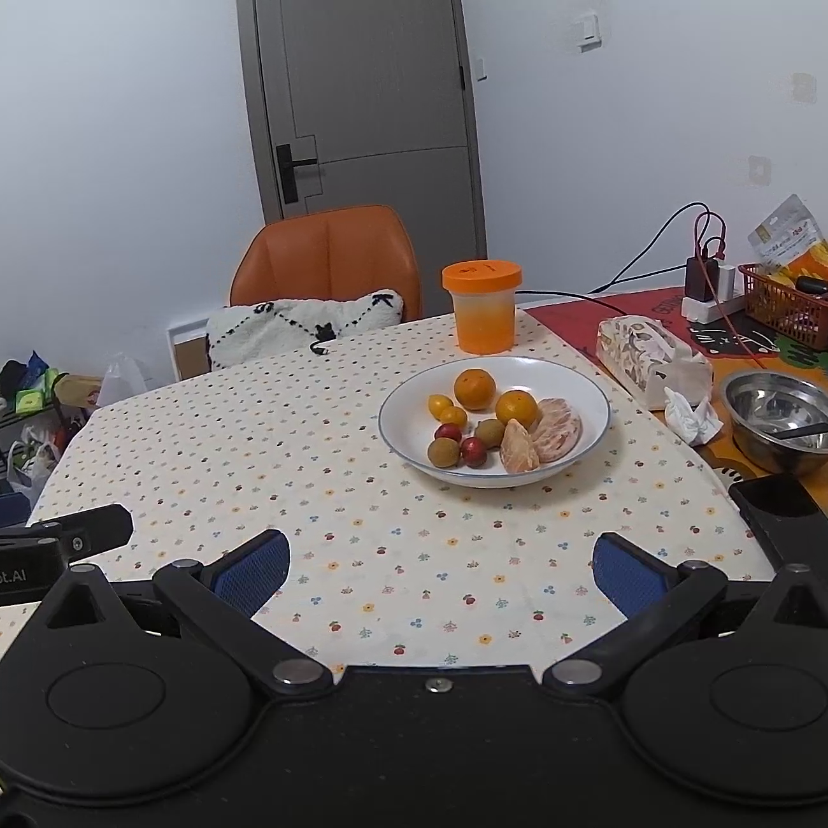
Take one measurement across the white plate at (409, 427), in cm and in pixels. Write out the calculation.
Real size ≈ 20.0 cm
Opposite edges: (378, 422), (608, 422)
Size in pixels = 608 - 378 = 230 px
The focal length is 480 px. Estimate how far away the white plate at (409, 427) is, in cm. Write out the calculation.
Distance = focal length × real size / size in pixels = 480 × 20.0 / 230 = 41.7 cm
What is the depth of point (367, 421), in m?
0.493
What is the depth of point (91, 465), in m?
0.477
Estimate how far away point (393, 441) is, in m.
0.394
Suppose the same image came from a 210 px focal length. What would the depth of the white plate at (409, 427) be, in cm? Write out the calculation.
Distance = focal length × real size / size in pixels = 210 × 20.0 / 230 = 18.3 cm
